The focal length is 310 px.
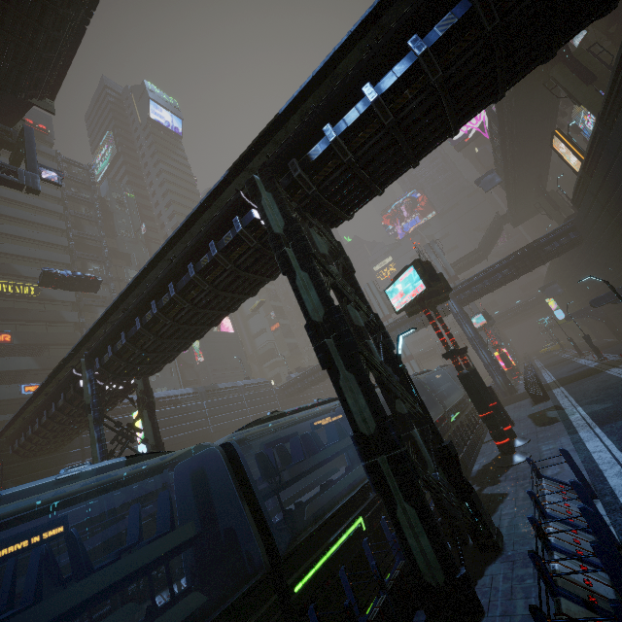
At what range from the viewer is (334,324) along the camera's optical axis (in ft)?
25.8

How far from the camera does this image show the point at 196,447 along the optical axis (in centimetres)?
3219

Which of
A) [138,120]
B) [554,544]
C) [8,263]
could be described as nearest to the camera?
[554,544]

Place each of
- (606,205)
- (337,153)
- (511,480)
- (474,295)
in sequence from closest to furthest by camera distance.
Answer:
(337,153) < (511,480) < (606,205) < (474,295)

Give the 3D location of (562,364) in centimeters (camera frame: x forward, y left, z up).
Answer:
(3722, -3007, -646)

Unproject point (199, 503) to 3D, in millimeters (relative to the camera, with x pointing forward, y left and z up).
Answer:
(7316, 2618, -4538)

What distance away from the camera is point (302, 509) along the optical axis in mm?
9930

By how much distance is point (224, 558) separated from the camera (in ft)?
22.0

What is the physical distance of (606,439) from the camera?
1098 centimetres

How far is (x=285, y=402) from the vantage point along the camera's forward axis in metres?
45.6

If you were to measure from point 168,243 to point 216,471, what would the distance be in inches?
320

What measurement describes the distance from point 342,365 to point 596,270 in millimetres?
37649

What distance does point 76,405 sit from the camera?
56.4 ft

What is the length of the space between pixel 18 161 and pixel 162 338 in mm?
22806

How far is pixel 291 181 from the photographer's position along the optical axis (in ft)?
30.1

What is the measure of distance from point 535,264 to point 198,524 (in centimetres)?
3562

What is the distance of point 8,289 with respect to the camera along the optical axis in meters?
34.9

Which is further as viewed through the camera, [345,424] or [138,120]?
[138,120]

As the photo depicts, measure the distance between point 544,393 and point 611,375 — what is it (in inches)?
158

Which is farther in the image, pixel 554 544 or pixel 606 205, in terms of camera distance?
pixel 606 205

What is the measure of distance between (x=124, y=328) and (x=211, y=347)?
140 ft

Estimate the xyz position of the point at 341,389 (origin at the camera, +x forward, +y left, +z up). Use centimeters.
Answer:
(766, -75, -193)

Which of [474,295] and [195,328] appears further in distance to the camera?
[474,295]
